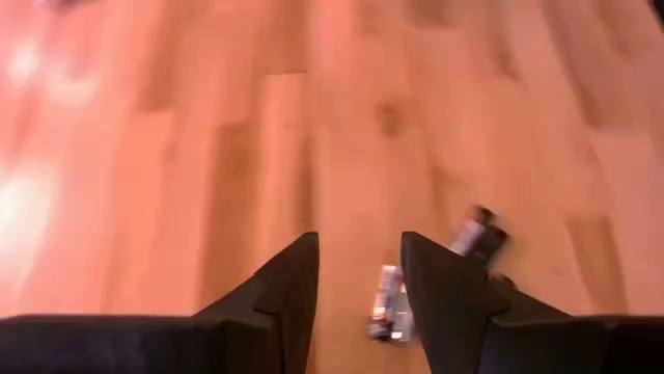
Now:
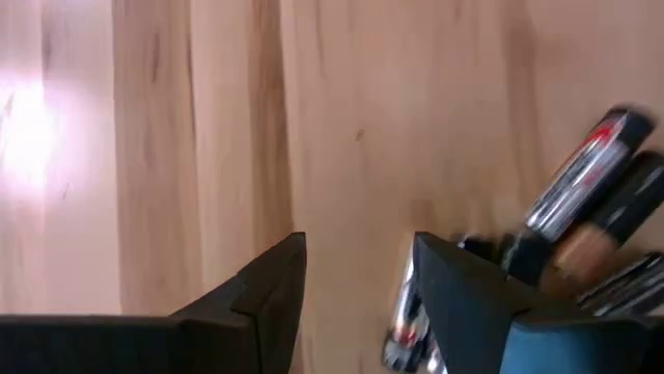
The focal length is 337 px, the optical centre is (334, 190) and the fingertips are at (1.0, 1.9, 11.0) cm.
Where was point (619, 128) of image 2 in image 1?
[475, 215]
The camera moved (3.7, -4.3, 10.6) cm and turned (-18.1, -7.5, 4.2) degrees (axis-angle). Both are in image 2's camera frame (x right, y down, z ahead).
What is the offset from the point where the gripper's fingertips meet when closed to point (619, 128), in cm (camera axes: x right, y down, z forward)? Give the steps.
Same point in image 1: (475, 215)
Lens distortion: small
Without the rotation = (475, 215) rotated by (18.1, 7.5, -4.2) degrees = (534, 91)
Parallax in x = 534 − 619 = -85 px
Pixels from centre = 534 − 334 = 200 px
Depth = (focal length × move right − pixels from centre × move ahead) ÷ parallax = (337 × 3.7 − 200 × 10.6) ÷ (-85) = (1246.9 − 2120) ÷ (-85) = -873.1 ÷ (-85) = 10.3 cm
Right of the camera ≈ 8.9 cm
Down from the camera ≈ -1.9 cm
Offset = (right, down, depth) − fingertips = (8.9, -1.9, 10.3) − (1.0, 1.9, 11.0) = (7.9, -3.8, -0.7) cm
Between the fingers? no
